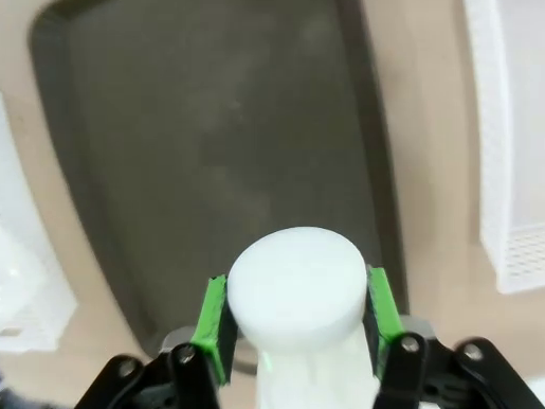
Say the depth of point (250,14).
Close to 28cm.
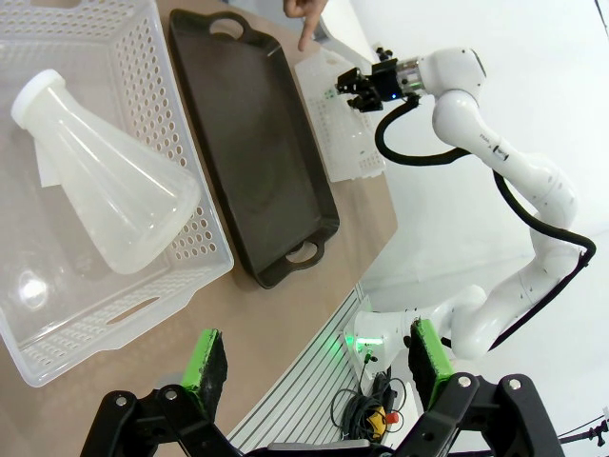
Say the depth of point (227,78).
Close to 48cm.
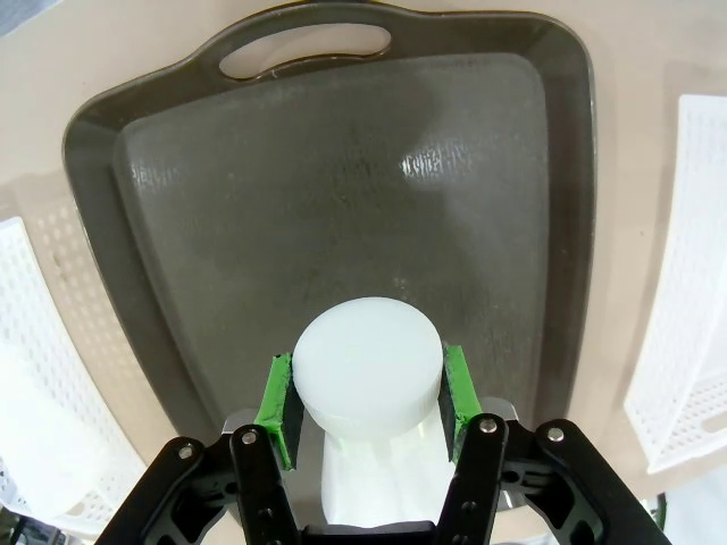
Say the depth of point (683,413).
Close to 29cm.
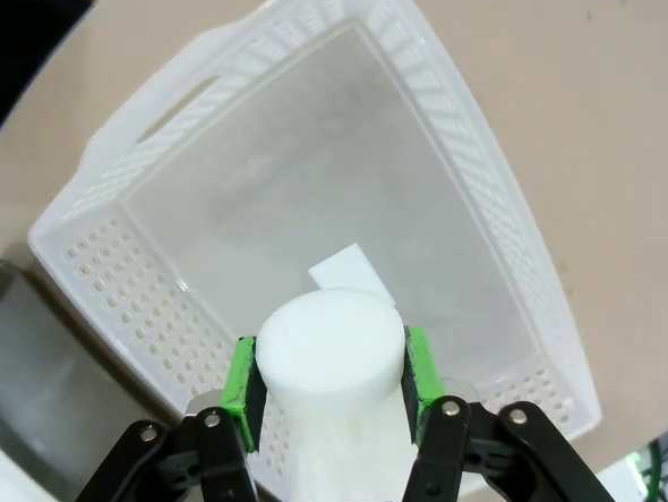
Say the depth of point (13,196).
Close to 23cm.
